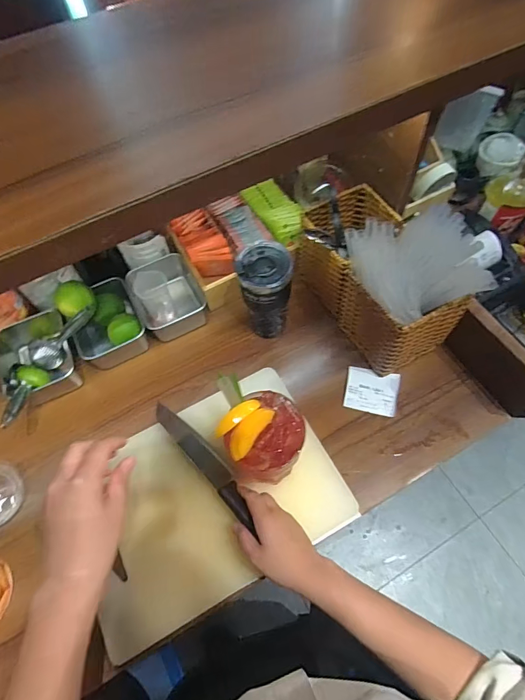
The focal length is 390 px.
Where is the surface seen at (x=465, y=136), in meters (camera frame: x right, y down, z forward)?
(0.435, -0.458, 0.838)

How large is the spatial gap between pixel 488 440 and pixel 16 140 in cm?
143.7

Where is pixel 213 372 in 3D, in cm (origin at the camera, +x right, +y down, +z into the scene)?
(-8.3, 3.7, 65.9)

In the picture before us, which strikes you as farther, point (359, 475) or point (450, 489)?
point (450, 489)

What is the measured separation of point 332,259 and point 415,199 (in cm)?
35.3

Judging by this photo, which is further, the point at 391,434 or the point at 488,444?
the point at 488,444

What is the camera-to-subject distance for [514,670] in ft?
1.125

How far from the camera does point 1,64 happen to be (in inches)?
17.11

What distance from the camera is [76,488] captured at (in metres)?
0.309

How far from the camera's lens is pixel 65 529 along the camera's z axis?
30.0cm

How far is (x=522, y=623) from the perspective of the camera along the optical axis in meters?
1.081

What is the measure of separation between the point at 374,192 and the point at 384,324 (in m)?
0.226

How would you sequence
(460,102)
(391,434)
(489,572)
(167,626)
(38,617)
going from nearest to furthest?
(38,617)
(167,626)
(391,434)
(460,102)
(489,572)

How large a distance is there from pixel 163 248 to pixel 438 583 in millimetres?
1196

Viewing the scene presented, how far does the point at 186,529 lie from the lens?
0.528 meters

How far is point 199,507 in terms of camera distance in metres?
0.538

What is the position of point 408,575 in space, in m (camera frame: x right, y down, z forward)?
(0.435, 0.671, 1.164)

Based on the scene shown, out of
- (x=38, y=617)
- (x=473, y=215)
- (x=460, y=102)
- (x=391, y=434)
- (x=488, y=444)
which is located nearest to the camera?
(x=38, y=617)

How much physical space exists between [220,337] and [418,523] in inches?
37.83

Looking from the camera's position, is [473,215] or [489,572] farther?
[489,572]

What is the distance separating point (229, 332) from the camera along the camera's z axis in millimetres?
668

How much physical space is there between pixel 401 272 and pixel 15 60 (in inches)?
19.72

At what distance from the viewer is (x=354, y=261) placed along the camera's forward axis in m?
0.509
